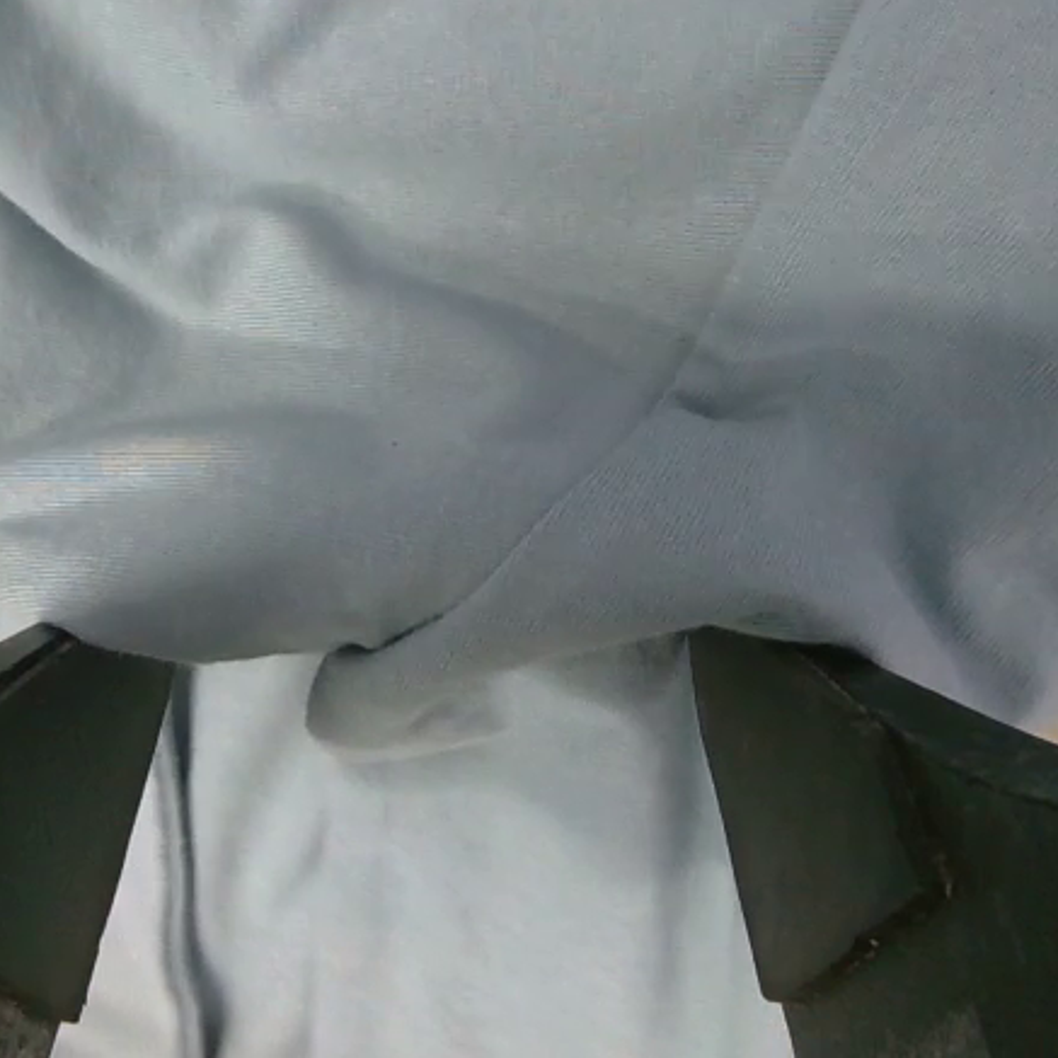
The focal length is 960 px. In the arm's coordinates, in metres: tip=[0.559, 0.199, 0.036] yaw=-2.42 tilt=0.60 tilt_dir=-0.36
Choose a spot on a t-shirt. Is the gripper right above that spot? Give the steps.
T-shirt: at (395, 381)
Going straight down, the gripper lands at: (428, 590)
Error right in the image ~ -0.006 m
Error up in the image ~ 0.033 m
Image right, in the arm's axes = (cos(yaw), sin(yaw)) = (cos(-2.42), sin(-2.42)) = (-0.751, -0.661)
Image up, in the arm's axes = (-sin(yaw), cos(yaw)) = (0.661, -0.751)
Move = error right * image right + error up * image up = -0.006 * (-0.751, -0.661) + 0.033 * (0.661, -0.751) = (0.026, -0.021) m
Target = tip + move = (0.559, 0.199) + (0.026, -0.021) = (0.585, 0.178) m
Distance to move = sqrt(0.026**2 + (-0.021)**2) = 0.033 m
Lined up (within 0.02 m)? 0.033 >= 0.02, so no
